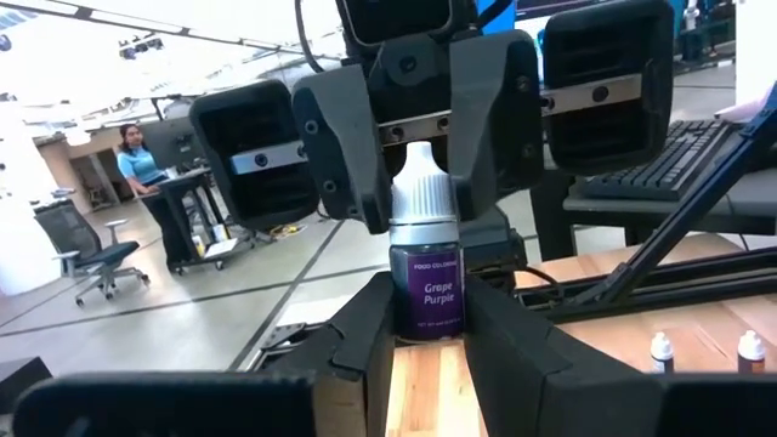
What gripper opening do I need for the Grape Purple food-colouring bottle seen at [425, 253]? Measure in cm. The Grape Purple food-colouring bottle seen at [425, 253]: about 1.6 cm.
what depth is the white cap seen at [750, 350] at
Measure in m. Depth: 0.368 m.
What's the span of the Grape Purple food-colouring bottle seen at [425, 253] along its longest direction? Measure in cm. Estimated 5.2 cm.
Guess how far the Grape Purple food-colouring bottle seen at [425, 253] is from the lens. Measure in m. About 0.091 m from the camera.
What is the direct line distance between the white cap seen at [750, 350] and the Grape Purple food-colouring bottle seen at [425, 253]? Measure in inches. Approximately 17.5 in.
